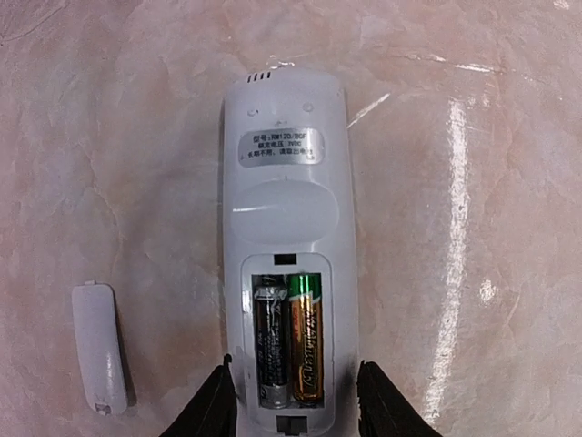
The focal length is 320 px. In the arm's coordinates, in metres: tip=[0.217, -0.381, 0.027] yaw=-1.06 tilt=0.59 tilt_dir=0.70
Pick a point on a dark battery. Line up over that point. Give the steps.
Dark battery: pixel (271, 304)
Going straight down, the gripper lands at: (295, 378)
Gap right in the image ≈ -0.007 m
Gap up in the image ≈ 0.025 m
Image right, in the arm's axes = (cos(yaw), sin(yaw)) = (cos(-1.06), sin(-1.06)) = (0.489, -0.872)
Image up, in the arm's axes = (-sin(yaw), cos(yaw)) = (0.872, 0.489)
Move = gap right × image right + gap up × image up = -0.007 × (0.489, -0.872) + 0.025 × (0.872, 0.489) = (0.018, 0.018) m
Target = tip + move = (0.217, -0.381) + (0.018, 0.018) = (0.235, -0.363) m
Length of the move = √(0.018² + 0.018²) = 0.025 m
Lined up to begin with (within 0.02 m)? 0.025 ≥ 0.02, so no
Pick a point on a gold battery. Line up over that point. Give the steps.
Gold battery: pixel (304, 286)
Going straight down, the gripper lands at: (295, 378)
Gap right in the image ≈ 0.003 m
Gap up in the image ≈ 0.030 m
Image right, in the arm's axes = (cos(yaw), sin(yaw)) = (cos(-1.06), sin(-1.06)) = (0.489, -0.872)
Image up, in the arm's axes = (-sin(yaw), cos(yaw)) = (0.872, 0.489)
Move = gap right × image right + gap up × image up = 0.003 × (0.489, -0.872) + 0.030 × (0.872, 0.489) = (0.028, 0.012) m
Target = tip + move = (0.217, -0.381) + (0.028, 0.012) = (0.245, -0.369) m
Length of the move = √(0.028² + 0.012²) = 0.030 m
Lined up to begin with (within 0.02 m)? 0.030 ≥ 0.02, so no
